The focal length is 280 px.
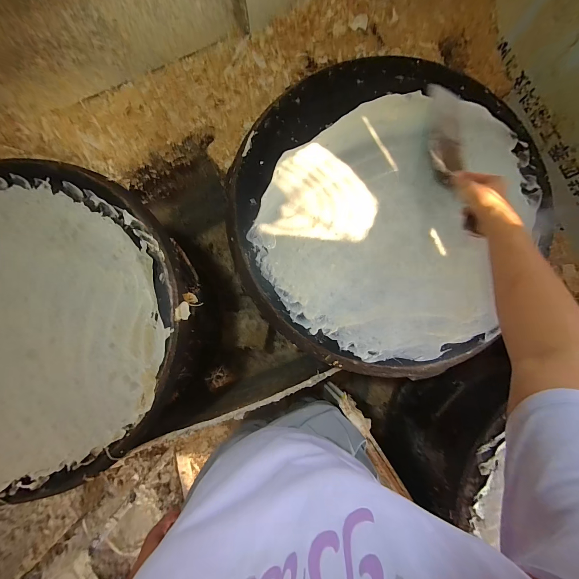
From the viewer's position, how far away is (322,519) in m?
0.212

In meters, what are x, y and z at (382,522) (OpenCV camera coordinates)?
(0.064, 0.159, 0.192)

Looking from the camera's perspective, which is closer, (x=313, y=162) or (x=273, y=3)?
(x=313, y=162)

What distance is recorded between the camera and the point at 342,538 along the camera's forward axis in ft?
0.636

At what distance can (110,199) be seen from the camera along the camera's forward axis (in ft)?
1.776

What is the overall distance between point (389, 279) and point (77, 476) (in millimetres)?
659

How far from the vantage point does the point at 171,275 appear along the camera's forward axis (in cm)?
53.5

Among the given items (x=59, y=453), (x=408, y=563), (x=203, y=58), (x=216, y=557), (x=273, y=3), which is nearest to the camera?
(x=408, y=563)

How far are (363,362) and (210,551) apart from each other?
0.375 metres

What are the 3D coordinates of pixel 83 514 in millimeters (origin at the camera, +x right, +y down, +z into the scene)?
(-713, 779, 972)

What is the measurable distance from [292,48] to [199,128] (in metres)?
0.292

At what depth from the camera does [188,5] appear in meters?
0.591

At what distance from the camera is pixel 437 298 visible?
1.704ft

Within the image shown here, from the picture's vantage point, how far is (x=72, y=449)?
1.620ft

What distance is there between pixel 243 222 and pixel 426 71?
47.6 cm

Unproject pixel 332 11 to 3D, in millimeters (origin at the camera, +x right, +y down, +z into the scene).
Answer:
(99, -643, 649)

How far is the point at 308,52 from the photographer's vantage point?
2.229 feet

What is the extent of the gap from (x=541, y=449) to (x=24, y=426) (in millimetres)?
719

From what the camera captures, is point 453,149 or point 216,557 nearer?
point 216,557

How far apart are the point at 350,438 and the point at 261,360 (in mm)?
778

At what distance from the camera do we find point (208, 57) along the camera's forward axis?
2.243 ft

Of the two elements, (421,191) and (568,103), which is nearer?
(421,191)

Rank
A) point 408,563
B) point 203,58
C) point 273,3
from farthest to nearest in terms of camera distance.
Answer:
1. point 203,58
2. point 273,3
3. point 408,563
